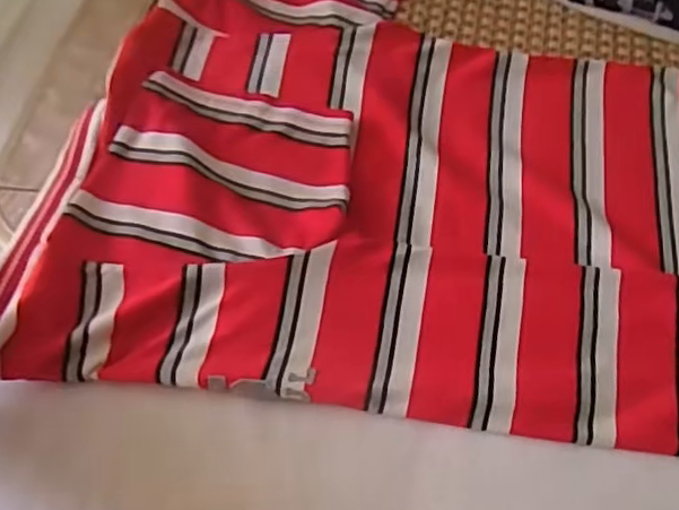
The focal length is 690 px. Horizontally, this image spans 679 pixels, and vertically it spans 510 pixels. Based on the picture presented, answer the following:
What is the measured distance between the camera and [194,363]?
1.344ft

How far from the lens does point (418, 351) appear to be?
414mm

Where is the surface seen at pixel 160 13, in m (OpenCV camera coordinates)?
(-0.127, -0.172, 0.565)

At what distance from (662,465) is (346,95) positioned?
0.338 meters

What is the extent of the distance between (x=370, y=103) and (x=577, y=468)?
0.299 metres

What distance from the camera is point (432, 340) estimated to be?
41.8 cm

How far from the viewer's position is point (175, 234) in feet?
1.492

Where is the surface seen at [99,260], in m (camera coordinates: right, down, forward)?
(-0.143, 0.008, 0.443)

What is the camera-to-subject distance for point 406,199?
0.484 metres

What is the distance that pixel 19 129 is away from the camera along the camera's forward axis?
21.09 inches

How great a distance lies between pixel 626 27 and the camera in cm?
58.4

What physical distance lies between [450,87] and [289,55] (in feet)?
0.402

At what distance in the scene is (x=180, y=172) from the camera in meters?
0.482

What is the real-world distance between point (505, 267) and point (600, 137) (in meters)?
0.145

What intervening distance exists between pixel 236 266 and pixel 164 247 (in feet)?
0.154

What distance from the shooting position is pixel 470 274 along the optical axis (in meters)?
0.442

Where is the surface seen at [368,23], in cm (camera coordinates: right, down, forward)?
(2.7, -17.1, 56.3)
